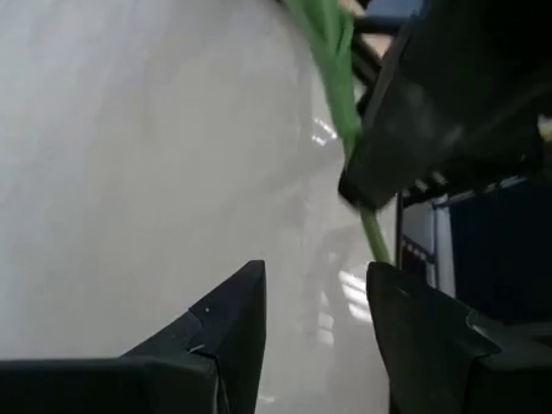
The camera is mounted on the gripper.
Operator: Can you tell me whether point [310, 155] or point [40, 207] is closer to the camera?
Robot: point [40, 207]
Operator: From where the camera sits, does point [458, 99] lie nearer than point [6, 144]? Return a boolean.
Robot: true
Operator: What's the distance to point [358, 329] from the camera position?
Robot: 466 millimetres
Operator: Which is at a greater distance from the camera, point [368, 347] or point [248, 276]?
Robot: point [368, 347]
